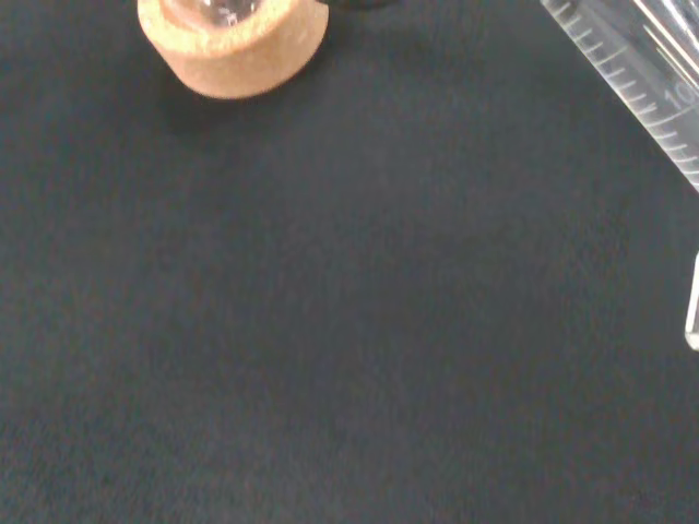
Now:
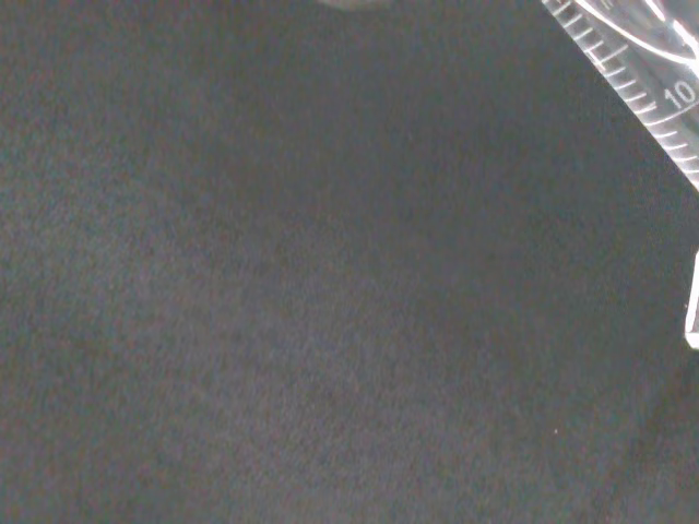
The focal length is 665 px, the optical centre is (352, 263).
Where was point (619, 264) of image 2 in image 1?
[631, 351]
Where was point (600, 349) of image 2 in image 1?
[627, 453]
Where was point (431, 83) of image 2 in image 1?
[408, 193]
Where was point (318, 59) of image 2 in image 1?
[300, 185]
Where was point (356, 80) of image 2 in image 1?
[336, 198]
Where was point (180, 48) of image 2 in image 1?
[177, 190]
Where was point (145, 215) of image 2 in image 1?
[130, 342]
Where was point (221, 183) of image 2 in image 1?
[205, 304]
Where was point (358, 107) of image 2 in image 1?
[339, 221]
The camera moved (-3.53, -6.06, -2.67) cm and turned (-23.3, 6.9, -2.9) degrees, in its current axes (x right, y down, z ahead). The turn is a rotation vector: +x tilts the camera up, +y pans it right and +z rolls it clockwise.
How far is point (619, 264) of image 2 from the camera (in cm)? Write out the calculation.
Match in image 1: (631, 351)
Lens distortion: small
Without the rotation = (631, 351) rotated by (23.3, -6.9, 2.9) degrees = (548, 89)
Parallax in y = 89 - 264 = -175 px
Pixels from centre = 89 - 263 = -174 px
Depth = (focal length * move down - pixels from centre * move ahead) / parallax = (665 * (-6.06) - (-174) * (-2.67)) / (-175) = (-4029.9 - 464.58) / (-175) = -4494.48 / (-175) = 25.7 cm
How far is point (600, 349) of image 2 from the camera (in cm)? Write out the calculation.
Match in image 1: (627, 453)
Lens distortion: small
Without the rotation = (627, 453) rotated by (23.3, -6.9, 2.9) degrees = (527, 186)
Parallax in y = 186 - 349 = -163 px
Pixels from centre = 186 - 263 = -77 px
Depth = (focal length * move down - pixels from centre * move ahead) / parallax = (665 * (-6.06) - (-77) * (-2.67)) / (-163) = (-4029.9 - 205.59) / (-163) = -4235.49 / (-163) = 26.0 cm
